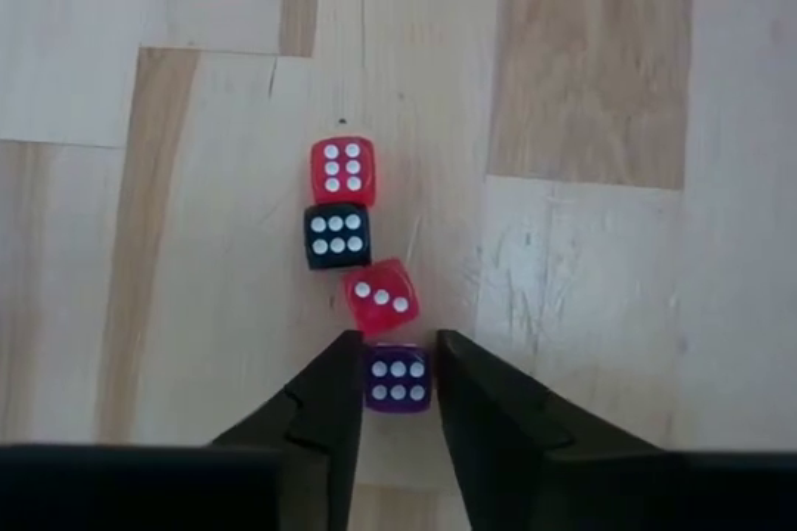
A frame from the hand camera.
If you crop this photo a little at a time from the top edge, which of the tiny purple die at 399,390 or the red die at 343,154 gets cut off first?
The red die.
If y increases upward from the bottom of the image, is the y of the red die at 343,154 minus the y of the tiny purple die at 399,390 positive or negative?
Positive.
